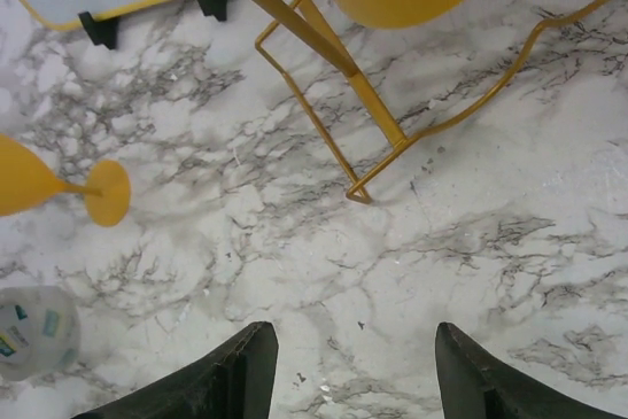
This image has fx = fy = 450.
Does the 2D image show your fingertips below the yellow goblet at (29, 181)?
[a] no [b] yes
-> b
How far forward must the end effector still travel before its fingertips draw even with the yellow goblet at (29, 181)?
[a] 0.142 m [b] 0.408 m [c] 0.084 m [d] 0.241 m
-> d
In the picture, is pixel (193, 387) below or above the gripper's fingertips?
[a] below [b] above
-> a
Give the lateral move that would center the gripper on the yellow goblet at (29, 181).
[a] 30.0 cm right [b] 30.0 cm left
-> b
